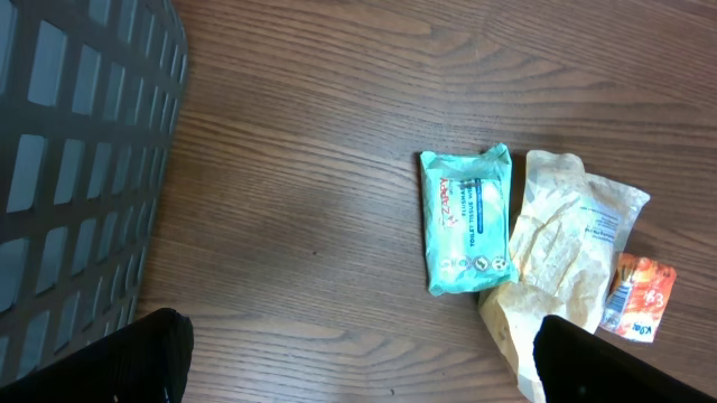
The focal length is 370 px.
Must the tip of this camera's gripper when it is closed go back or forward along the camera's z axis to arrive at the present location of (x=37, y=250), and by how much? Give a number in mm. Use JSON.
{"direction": "forward", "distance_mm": 49}

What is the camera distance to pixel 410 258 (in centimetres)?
33.3

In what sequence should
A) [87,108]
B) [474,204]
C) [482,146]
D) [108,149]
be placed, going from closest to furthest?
[87,108]
[108,149]
[474,204]
[482,146]

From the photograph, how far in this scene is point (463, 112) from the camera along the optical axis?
0.327m

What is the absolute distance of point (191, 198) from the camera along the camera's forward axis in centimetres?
30.7

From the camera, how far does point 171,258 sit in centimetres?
31.0

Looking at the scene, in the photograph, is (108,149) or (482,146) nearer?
(108,149)

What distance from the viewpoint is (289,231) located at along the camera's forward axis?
319 mm

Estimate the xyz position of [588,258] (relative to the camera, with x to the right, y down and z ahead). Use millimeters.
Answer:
(191, 46, 303)

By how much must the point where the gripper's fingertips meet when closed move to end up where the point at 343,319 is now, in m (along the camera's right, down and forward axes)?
(-0.015, 0.073, 0.236)

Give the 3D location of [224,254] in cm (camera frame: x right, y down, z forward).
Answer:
(-11.8, 4.5, 31.4)

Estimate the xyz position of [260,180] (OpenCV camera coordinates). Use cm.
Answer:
(-8.6, -1.9, 31.2)

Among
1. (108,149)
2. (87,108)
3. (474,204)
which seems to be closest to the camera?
(87,108)

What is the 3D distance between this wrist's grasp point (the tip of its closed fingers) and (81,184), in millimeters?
154

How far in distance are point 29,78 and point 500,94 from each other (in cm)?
32.1

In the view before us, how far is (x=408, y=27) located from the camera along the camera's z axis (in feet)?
1.031

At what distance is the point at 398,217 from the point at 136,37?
0.752 ft

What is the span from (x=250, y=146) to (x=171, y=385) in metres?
0.242

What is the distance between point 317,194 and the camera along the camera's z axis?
31.9cm

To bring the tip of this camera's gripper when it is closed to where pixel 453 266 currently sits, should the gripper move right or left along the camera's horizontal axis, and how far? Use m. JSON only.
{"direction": "right", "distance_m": 0.082}

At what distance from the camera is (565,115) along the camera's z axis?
338 mm

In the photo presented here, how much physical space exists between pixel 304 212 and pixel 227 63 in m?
0.139

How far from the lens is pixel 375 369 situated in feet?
1.114

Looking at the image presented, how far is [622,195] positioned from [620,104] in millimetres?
87

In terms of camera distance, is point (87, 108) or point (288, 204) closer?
point (87, 108)

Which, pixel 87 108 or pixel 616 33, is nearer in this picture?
pixel 87 108

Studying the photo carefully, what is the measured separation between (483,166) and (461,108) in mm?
58
